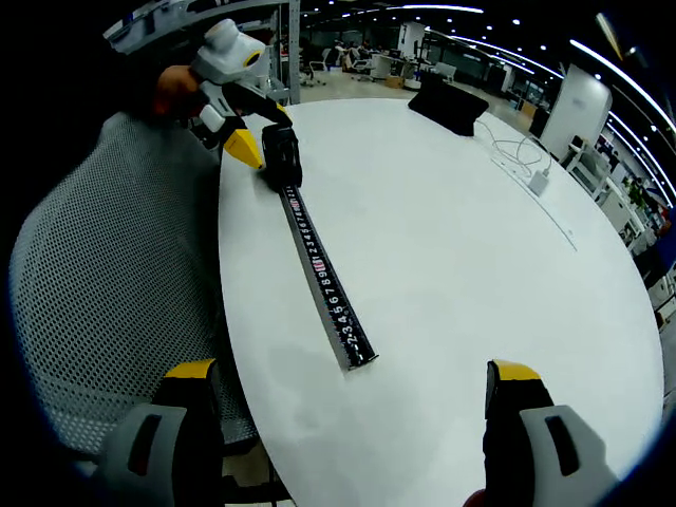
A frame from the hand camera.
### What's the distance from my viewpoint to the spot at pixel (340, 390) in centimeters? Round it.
about 16 centimetres

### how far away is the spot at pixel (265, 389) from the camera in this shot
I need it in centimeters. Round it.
about 16 centimetres

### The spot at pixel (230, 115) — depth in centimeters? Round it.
about 19 centimetres

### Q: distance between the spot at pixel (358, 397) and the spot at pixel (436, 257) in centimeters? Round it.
about 17 centimetres

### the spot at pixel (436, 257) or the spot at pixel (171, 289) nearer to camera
the spot at pixel (171, 289)

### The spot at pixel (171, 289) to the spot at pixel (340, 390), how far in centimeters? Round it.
about 18 centimetres

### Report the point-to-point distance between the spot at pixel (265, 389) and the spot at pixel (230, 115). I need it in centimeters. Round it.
about 28 centimetres

